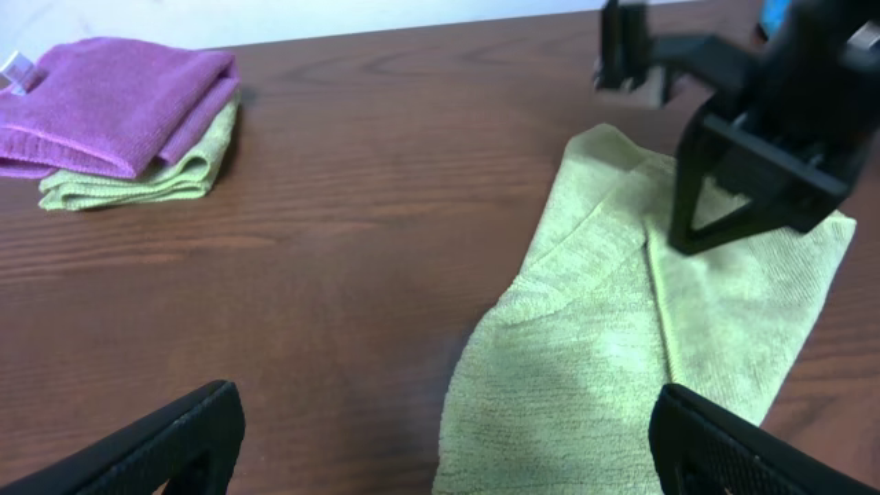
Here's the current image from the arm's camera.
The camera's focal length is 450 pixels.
How far across, left or right, is the lime-green cloth @ x=74, y=191 from the jaws? Reply in plain English.
I'd say 0.261 m left.
What's the forward offset of the lime-green cloth @ x=74, y=191 from the fingertips along the tool axis? Reply in plain English.
That'd be 0.228 m.
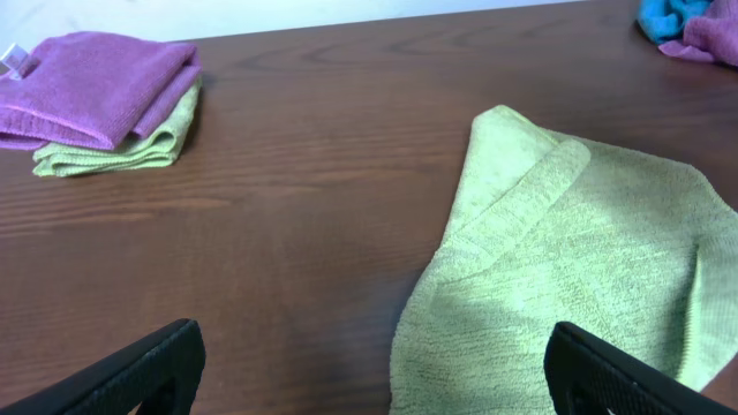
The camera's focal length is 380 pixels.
How far across, left or right, is the lime-green cloth @ x=65, y=160 from the jaws? Reply in plain English.
I'd say 0.260 m left.
What's the forward offset of the lime-green cloth @ x=65, y=160 from the fingertips along the tool axis? Reply in plain English.
That'd be 0.228 m.
